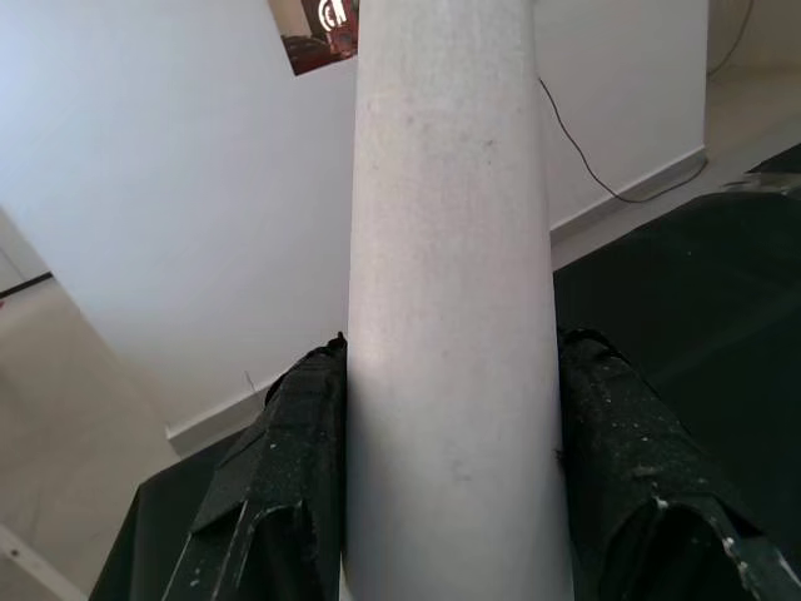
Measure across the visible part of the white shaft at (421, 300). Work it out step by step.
Actual size: about 3.2 cm
Edges: (351, 300), (552, 300)
Apparent size = 552 - 351 = 201 px
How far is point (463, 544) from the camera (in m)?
0.07
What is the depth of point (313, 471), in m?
0.06
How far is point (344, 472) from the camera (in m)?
0.08
